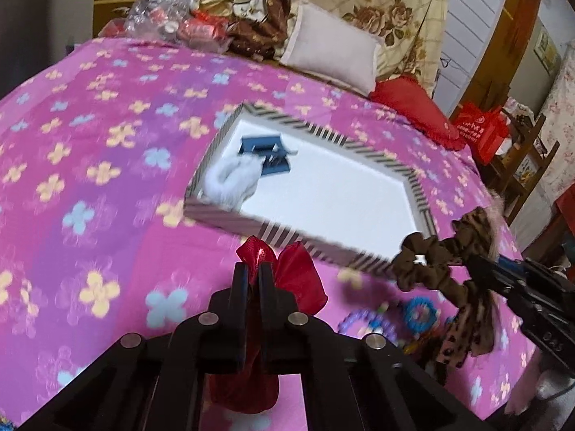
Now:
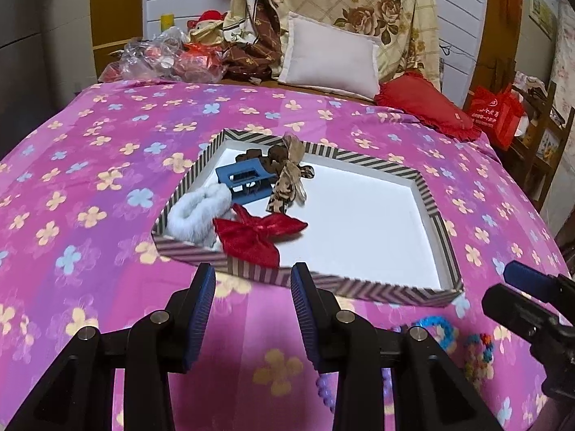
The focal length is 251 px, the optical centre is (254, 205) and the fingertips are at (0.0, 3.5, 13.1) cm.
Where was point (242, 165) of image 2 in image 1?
[266, 139]
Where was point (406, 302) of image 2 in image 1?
[402, 281]
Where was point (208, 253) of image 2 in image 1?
[243, 220]
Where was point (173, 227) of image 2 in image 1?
[210, 191]
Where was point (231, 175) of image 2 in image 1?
[253, 147]
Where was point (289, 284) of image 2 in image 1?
[312, 253]
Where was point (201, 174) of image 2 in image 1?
[222, 141]
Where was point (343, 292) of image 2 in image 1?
[355, 265]
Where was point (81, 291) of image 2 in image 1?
[96, 252]
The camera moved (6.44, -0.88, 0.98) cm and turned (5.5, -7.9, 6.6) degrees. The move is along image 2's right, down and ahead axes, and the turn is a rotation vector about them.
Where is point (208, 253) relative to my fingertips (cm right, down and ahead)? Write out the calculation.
In image 1: (243, 220)
Lens distortion: small
With the camera's turn undone = (243, 220) rotated by (-5.5, 7.9, -6.6) degrees = (281, 244)
Disparity in x = 281 - 208 = 73 px
Pixels from centre = 281 - 254 = 27 px
Depth = (focal length · move right - pixels from centre · move ahead) / disparity = (251 · 6.44 - 27 · 0.98) / 73 = (1616.44 - 26.46) / 73 = 1589.98 / 73 = 21.8 cm
Right of the camera = (x - centre x) · depth / focal length = (208 - 254) · 21.8 / 251 = -4.0 cm
Down from the camera = (y - centre y) · depth / focal length = (253 - 205) · 21.8 / 251 = 4.2 cm
From the fingertips = (right, down, depth) - fingertips = (-4.0, 4.2, 21.8) - (0.0, 3.5, 13.1) = (-4.0, 0.7, 8.7) cm
Between the fingers? no
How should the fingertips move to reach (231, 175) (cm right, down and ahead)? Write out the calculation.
In image 1: (253, 147)
Lens distortion: small
With the camera's turn undone = (253, 147) rotated by (-5.5, 7.9, -6.6) degrees = (282, 170)
Disparity in x = 282 - 231 = 51 px
Pixels from centre = 282 - 254 = 28 px
Depth = (focal length · move right - pixels from centre · move ahead) / disparity = (251 · 6.44 - 28 · 0.98) / 51 = (1616.44 - 27.44) / 51 = 1589 / 51 = 31.2 cm
Right of the camera = (x - centre x) · depth / focal length = (231 - 254) · 31.2 / 251 = -2.9 cm
Down from the camera = (y - centre y) · depth / focal length = (175 - 205) · 31.2 / 251 = -3.7 cm
From the fingertips = (right, down, depth) - fingertips = (-2.9, -3.7, 31.2) - (0.0, 3.5, 13.1) = (-2.9, -7.2, 18.1) cm
Between the fingers? no
